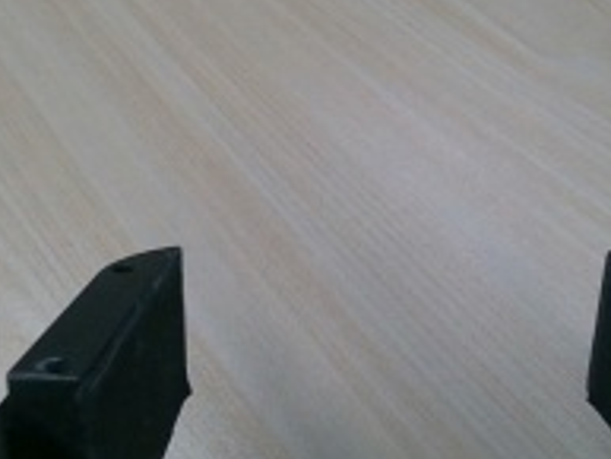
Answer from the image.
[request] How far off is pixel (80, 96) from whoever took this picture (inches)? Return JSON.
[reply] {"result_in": 7.9}
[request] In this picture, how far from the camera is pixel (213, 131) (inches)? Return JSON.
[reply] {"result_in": 7.4}
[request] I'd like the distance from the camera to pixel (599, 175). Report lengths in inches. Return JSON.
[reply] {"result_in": 6.7}
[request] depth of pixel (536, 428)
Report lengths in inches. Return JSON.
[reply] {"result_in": 5.3}
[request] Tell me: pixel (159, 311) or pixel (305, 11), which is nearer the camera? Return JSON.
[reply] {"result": "pixel (159, 311)"}
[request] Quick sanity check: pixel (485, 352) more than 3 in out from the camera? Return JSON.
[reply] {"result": true}
